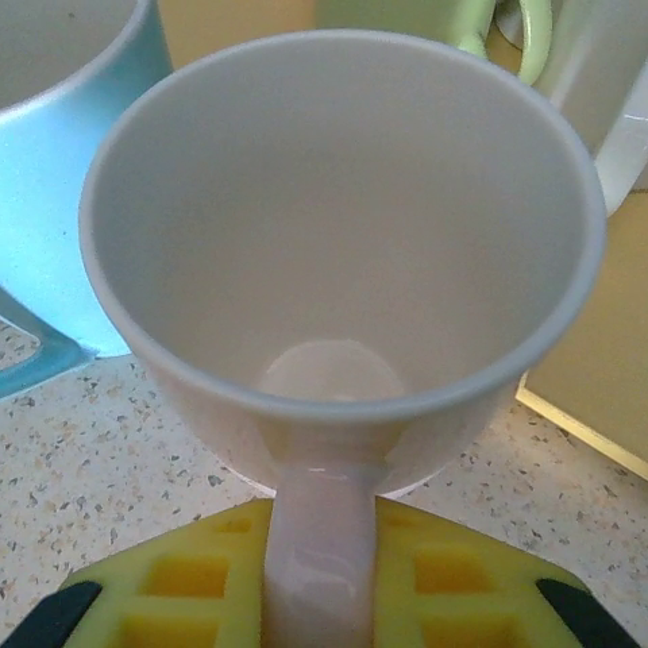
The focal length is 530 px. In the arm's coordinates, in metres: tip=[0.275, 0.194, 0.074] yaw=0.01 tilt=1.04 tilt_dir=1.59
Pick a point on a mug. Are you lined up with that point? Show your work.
Mug: pixel (339, 270)
Going straight down, the gripper lands at: (315, 525)
Gap right in the picture ~ 0.008 m
Gap up in the picture ~ 0.071 m
Picture right, in the arm's axes = (cos(yaw), sin(yaw)) = (cos(0.01), sin(0.01)) = (1.000, 0.010)
Picture up, in the arm's axes = (-sin(yaw), cos(yaw)) = (-0.010, 1.000)
Move = gap right * picture right + gap up * picture up = 0.008 * (1.000, 0.010) + 0.071 * (-0.010, 1.000) = (0.007, 0.071) m
Goal = tip + move = (0.275, 0.194) + (0.007, 0.071) = (0.282, 0.265) m
Distance to move = sqrt(0.007**2 + 0.071**2) = 0.071 m
Lined up (within 0.02 m)? 0.071 >= 0.02, so no
